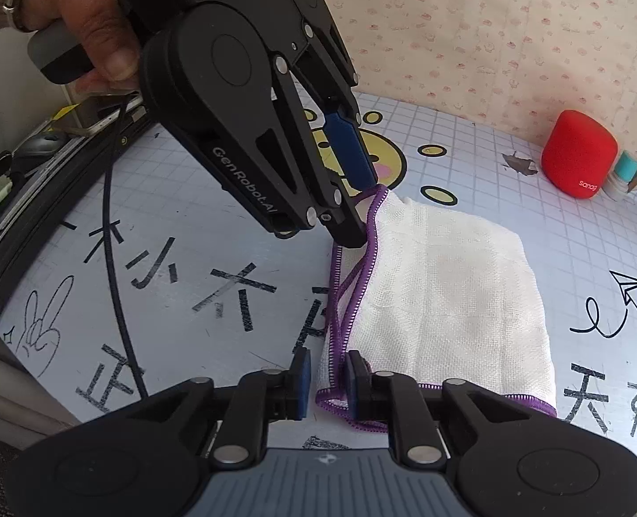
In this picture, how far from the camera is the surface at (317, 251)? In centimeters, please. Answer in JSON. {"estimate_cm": 23.0}
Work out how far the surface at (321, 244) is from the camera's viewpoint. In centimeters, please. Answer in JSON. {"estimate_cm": 23.4}
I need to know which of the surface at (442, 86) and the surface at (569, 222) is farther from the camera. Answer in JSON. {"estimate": "surface at (442, 86)"}
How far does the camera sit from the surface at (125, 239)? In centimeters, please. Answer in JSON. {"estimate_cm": 24.2}
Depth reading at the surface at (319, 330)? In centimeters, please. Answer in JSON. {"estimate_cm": 19.4}
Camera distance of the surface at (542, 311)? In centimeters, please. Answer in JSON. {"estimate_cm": 16.9}
